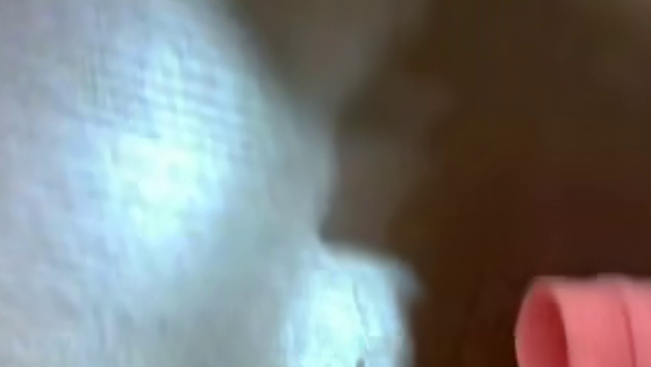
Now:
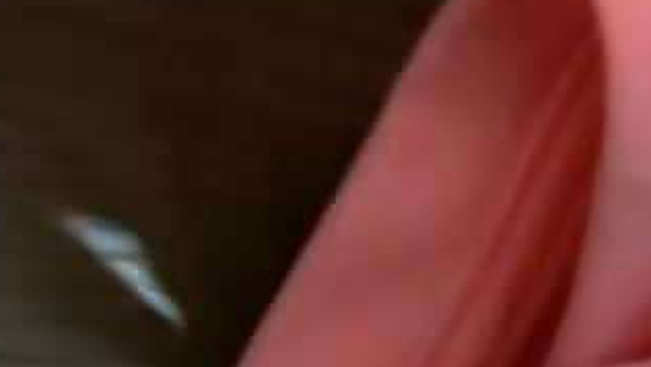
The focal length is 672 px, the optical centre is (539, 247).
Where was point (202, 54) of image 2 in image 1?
[474, 308]
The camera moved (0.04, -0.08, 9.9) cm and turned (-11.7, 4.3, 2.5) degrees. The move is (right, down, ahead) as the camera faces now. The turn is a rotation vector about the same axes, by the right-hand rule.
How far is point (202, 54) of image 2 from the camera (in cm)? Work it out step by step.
Same point in image 1: (474, 308)
Lens distortion: small
Without the rotation = (474, 308) rotated by (11.7, -4.3, -2.5) degrees = (422, 174)
Parallax in x = 422 - 202 = 220 px
Pixels from centre = 422 - 539 = -117 px
Depth = (focal length × move right - pixels from centre × move ahead) / parallax = (672 × 0.04 - (-117) × 9.9) / 220 = (26.88 - (-1158.3)) / 220 = 1185.18 / 220 = 5.4 cm
